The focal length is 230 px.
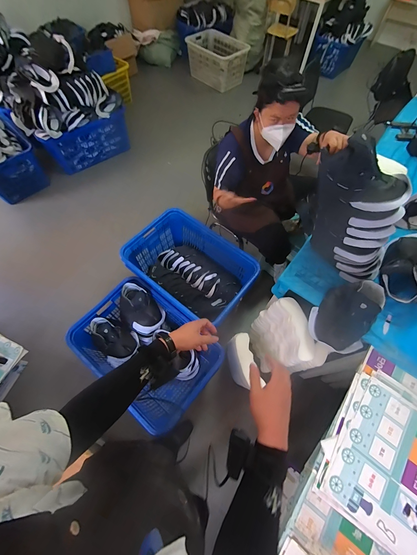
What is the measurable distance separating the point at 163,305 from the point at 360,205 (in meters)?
1.05

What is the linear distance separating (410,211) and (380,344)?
2.396ft

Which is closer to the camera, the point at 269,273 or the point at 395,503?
the point at 395,503

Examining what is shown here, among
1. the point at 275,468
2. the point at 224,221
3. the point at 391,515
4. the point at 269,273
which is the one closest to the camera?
the point at 275,468

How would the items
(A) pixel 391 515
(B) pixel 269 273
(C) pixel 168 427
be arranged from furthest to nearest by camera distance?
(B) pixel 269 273 > (C) pixel 168 427 > (A) pixel 391 515

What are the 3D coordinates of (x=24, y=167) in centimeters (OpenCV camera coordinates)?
(-166.8, -99.5, 212.8)

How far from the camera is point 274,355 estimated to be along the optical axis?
1279 millimetres

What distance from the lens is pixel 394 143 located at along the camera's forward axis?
1.58 meters

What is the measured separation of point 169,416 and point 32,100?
257.1cm

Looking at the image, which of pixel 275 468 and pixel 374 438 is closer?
pixel 275 468

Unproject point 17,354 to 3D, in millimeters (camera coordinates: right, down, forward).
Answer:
(-1158, 470, 1423)

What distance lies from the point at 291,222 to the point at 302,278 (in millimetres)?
665

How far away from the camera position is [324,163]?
80.6 centimetres

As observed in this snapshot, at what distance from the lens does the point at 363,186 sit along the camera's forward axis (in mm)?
745

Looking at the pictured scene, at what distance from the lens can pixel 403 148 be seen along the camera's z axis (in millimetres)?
1540

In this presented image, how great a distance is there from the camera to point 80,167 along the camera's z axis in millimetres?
2429

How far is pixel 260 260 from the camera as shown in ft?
5.99

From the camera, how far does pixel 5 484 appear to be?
0.23 m

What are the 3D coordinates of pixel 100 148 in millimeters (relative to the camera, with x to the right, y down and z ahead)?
(-1120, -1336, 2430)

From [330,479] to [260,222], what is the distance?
3.881 ft

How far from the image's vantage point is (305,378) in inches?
62.90

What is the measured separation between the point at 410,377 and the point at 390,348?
0.11 m

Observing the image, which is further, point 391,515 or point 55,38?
point 55,38
